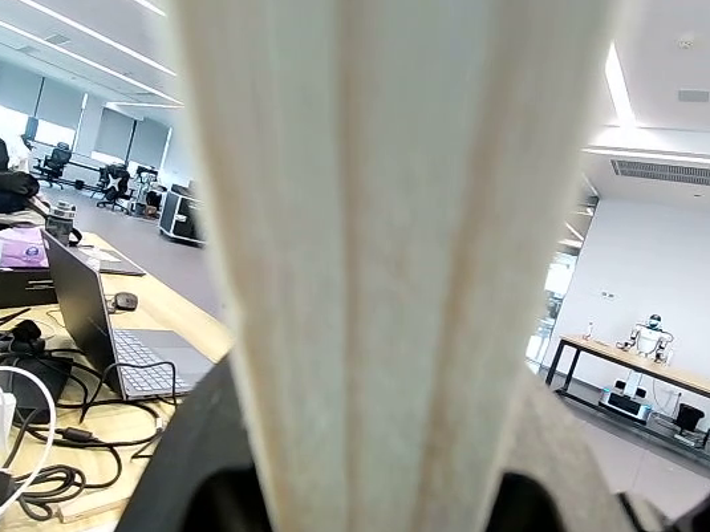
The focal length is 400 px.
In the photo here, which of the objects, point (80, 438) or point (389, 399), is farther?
point (80, 438)

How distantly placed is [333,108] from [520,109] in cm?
1.9

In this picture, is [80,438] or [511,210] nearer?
[511,210]

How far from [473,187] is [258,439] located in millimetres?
44

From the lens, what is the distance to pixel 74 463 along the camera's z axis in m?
0.559

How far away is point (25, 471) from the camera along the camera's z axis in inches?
20.42

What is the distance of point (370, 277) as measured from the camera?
0.046 metres

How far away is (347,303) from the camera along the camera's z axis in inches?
1.85

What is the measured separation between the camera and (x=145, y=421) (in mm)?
699

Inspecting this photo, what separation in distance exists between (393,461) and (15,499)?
24.05 inches

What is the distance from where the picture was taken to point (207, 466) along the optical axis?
0.181 ft

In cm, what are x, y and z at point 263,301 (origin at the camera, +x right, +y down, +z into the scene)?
(-1.1, 0.4, 4.8)

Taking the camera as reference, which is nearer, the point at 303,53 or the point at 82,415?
the point at 303,53

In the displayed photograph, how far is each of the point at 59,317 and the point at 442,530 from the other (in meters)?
1.218

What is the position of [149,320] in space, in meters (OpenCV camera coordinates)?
(-0.603, 0.162, 1.207)

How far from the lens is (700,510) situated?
0.157m

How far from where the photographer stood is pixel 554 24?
0.124ft

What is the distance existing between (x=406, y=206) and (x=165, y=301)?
1534mm

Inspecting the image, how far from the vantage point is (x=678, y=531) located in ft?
0.517

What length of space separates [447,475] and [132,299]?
1445 millimetres

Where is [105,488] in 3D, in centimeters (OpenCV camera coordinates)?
(-32.5, 29.2, 52.9)
